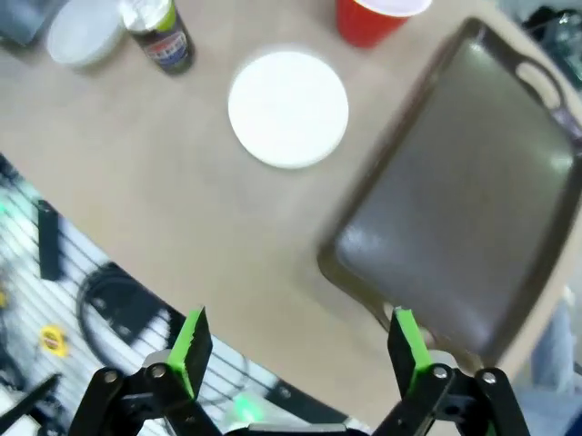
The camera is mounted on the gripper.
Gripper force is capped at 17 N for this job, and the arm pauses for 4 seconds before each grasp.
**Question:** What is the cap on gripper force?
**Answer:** 17 N

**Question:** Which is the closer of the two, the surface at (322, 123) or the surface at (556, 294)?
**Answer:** the surface at (322, 123)

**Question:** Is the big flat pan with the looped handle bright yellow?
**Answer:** No, it's dark grey-brown.

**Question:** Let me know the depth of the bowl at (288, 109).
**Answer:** 30.4 centimeters

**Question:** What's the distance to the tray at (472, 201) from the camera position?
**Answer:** 35.8 centimeters

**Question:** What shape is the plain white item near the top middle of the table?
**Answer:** Round

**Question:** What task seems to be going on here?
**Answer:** A gripper seems to be getting ready to handle kitchen items on a table.

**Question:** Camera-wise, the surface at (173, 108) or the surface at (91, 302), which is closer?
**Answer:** the surface at (173, 108)

